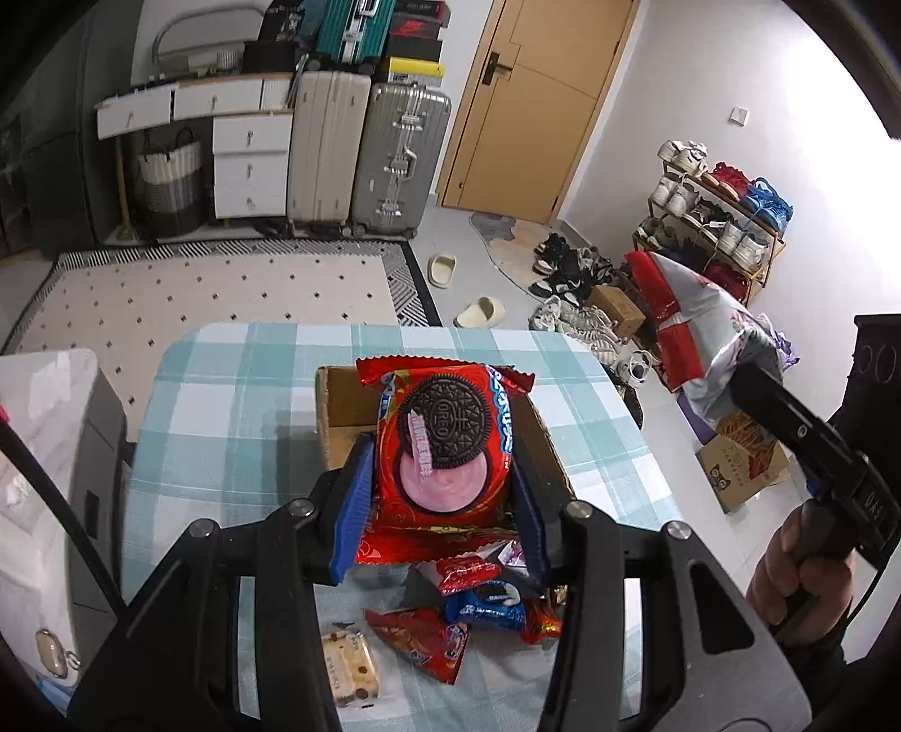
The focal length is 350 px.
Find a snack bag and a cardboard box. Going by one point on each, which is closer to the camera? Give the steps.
Snack bag: pixel (445, 431), depth ≈ 10.7 cm
Cardboard box: pixel (608, 298), depth ≈ 175.0 cm
Compare the depths: 10.7 < 175.0
Answer: snack bag
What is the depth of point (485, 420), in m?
0.108
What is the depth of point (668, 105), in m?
1.490
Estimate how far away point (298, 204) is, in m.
1.627
